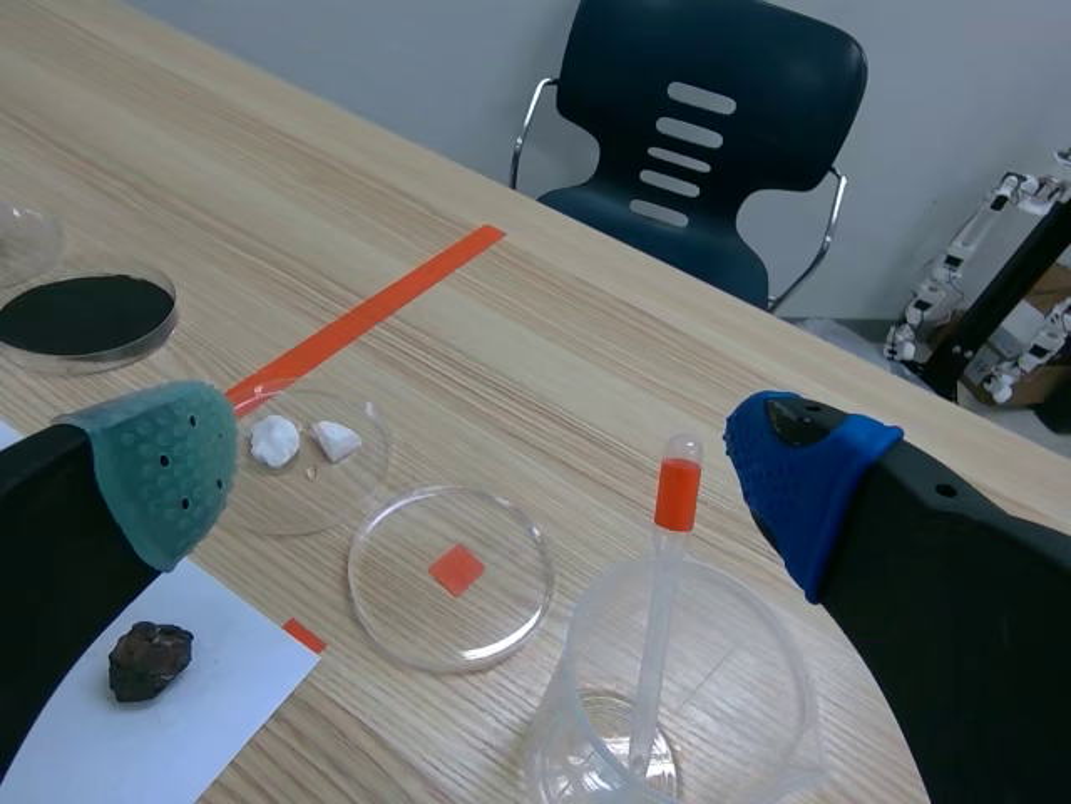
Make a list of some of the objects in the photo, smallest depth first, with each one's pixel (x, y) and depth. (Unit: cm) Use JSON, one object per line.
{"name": "plastic dropper", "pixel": [680, 476], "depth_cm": 19.9}
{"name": "orange tape strip", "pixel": [678, 486], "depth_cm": 20.0}
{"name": "white paper sheet", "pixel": [84, 747], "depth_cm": 22.3}
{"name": "dark brown rock", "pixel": [144, 660], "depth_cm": 22.9}
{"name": "orange tape strip", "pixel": [293, 627], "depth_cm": 26.7}
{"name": "clear petri dish", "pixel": [442, 578], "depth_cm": 29.6}
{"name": "orange tape strip", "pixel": [457, 570], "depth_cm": 30.1}
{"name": "clear petri dish", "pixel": [310, 494], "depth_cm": 31.2}
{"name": "white chunk", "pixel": [275, 441], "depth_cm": 31.3}
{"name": "white chunk", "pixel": [337, 441], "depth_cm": 32.5}
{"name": "black powder", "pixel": [72, 317], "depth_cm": 35.3}
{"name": "clear petri dish", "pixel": [91, 314], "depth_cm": 35.8}
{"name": "orange tape strip", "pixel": [317, 349], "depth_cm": 38.0}
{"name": "clear petri dish", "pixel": [30, 240], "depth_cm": 39.2}
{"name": "dark blue chair", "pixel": [691, 108], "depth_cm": 104.2}
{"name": "cardboard box", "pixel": [1014, 334], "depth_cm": 163.2}

